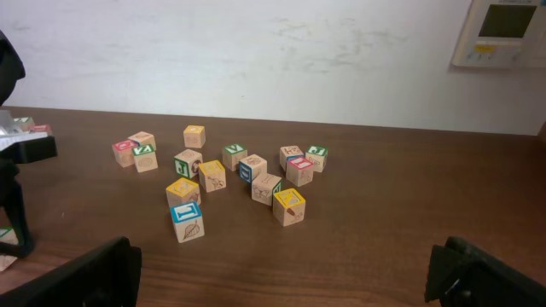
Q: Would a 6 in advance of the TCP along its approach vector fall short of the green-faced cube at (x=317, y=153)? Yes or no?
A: Yes.
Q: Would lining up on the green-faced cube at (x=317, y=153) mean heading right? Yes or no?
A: Yes.
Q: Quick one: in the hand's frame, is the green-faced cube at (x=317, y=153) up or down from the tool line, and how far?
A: 4.4 in down.
